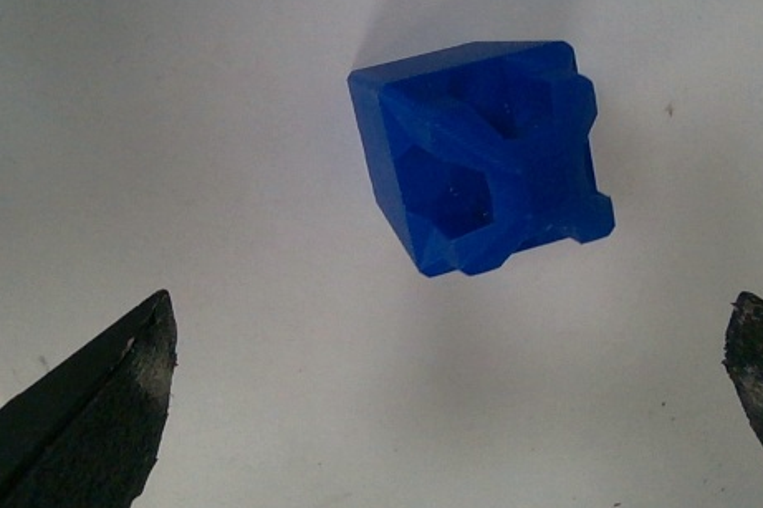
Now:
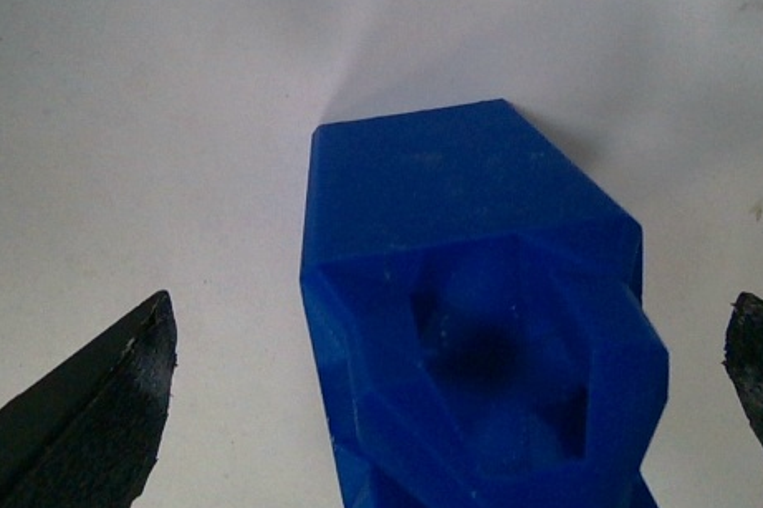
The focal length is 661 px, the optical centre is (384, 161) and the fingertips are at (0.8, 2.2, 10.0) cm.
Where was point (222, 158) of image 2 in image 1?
[283, 101]
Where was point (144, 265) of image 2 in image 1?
[230, 191]
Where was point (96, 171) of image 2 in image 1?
[193, 118]
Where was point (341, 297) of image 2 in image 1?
[405, 96]
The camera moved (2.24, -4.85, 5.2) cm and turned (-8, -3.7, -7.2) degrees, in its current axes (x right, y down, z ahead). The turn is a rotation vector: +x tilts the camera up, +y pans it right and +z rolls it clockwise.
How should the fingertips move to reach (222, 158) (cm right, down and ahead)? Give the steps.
Match in image 1: (283, 101)
Lens distortion: small
Corrected for the turn = (283, 101) rotated by (8, 3.7, 7.2) degrees = (339, -3)
Parallax in y = -3 - 158 = -161 px
Pixels from centre = -3 - 161 = -164 px
Depth = (focal length * move down - pixels from centre * move ahead) / parallax = (661 * (-4.85) - (-164) * 5.2) / (-161) = (-3205.85 - (-852.8)) / (-161) = -2353.05 / (-161) = 14.6 cm
Right of the camera = (x - centre x) * depth / focal length = (222 - 384) * 14.6 / 661 = -3.6 cm
Down from the camera = (y - centre y) * depth / focal length = (158 - 161) * 14.6 / 661 = -0.1 cm
Offset = (right, down, depth) - fingertips = (-3.6, -0.1, 14.6) - (0.8, 2.2, 10.0) = (-4.4, -2.3, 4.6) cm
Between the fingers? no
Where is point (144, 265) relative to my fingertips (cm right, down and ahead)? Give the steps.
Match in image 1: (230, 191)
Lens distortion: small
Corrected for the turn = (230, 191) rotated by (8, 3.7, 7.2) degrees = (277, 82)
Parallax in y = 82 - 265 = -183 px
Pixels from centre = 82 - 161 = -79 px
Depth = (focal length * move down - pixels from centre * move ahead) / parallax = (661 * (-4.85) - (-79) * 5.2) / (-183) = (-3205.85 - (-410.8)) / (-183) = -2795.05 / (-183) = 15.3 cm
Right of the camera = (x - centre x) * depth / focal length = (144 - 384) * 15.3 / 661 = -5.6 cm
Down from the camera = (y - centre y) * depth / focal length = (265 - 161) * 15.3 / 661 = 2.4 cm
Offset = (right, down, depth) - fingertips = (-5.6, 2.4, 15.3) - (0.8, 2.2, 10.0) = (-6.4, 0.2, 5.3) cm
Between the fingers? no
